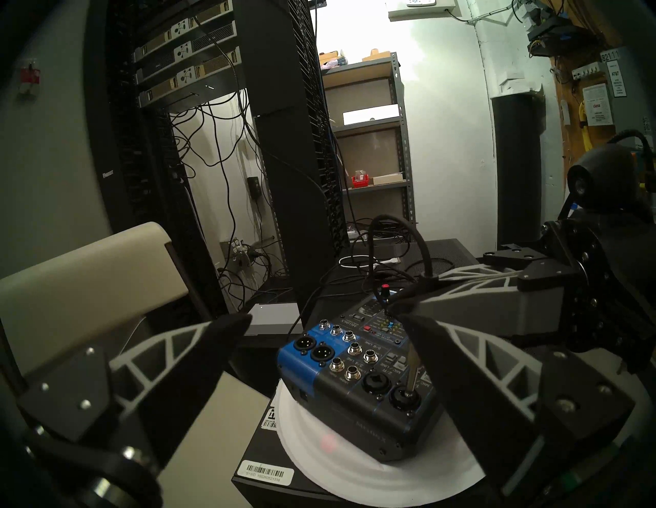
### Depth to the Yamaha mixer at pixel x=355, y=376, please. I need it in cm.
19 cm

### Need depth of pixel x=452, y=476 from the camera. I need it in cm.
15 cm

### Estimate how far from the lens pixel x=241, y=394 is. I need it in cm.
56 cm

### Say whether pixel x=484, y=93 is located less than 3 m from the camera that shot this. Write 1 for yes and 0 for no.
1

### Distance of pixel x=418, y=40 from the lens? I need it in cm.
144 cm

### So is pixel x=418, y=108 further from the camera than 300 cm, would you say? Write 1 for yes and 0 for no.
0

